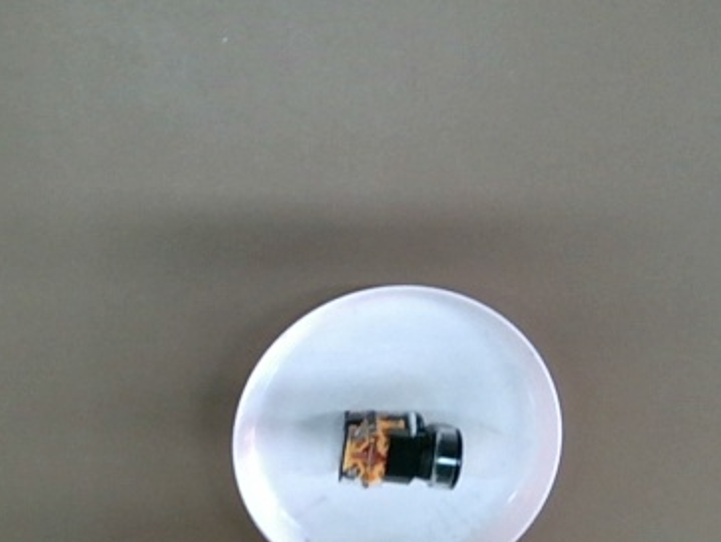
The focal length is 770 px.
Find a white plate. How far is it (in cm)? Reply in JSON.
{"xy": [429, 351], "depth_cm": 43.5}
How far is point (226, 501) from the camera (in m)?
0.458
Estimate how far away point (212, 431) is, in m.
0.446
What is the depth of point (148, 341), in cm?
42.9
